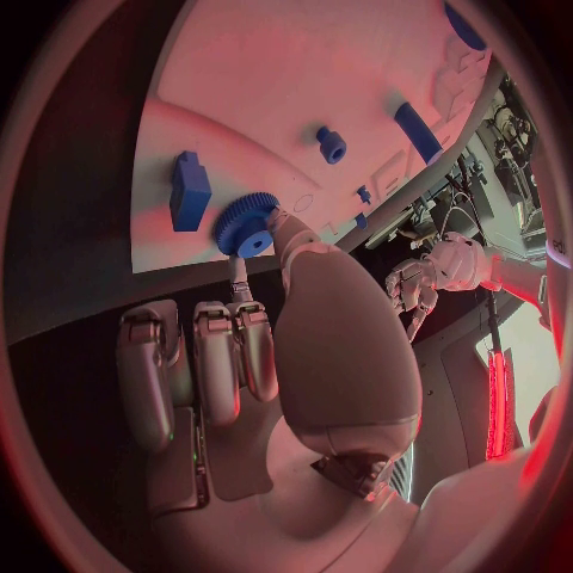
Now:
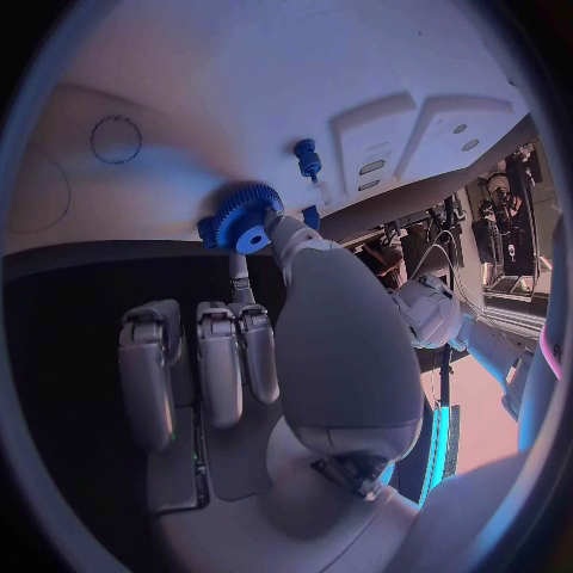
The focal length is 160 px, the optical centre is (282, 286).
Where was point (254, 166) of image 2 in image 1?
[341, 203]
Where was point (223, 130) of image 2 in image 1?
[336, 193]
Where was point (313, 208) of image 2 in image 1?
[361, 214]
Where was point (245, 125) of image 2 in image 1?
[343, 190]
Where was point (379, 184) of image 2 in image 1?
[397, 187]
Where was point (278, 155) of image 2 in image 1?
[351, 196]
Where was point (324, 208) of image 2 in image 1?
[367, 212]
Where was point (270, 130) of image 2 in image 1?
[350, 188]
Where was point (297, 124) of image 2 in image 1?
[360, 182]
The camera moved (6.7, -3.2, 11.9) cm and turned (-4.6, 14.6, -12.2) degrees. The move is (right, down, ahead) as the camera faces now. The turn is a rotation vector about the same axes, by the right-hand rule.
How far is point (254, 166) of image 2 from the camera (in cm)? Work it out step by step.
In image 1: (341, 203)
Lens distortion: too large to triangulate
Depth ≈ 9.5 cm
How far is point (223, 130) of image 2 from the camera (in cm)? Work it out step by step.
In image 1: (336, 193)
Lens distortion: too large to triangulate
Depth ≈ 6.1 cm
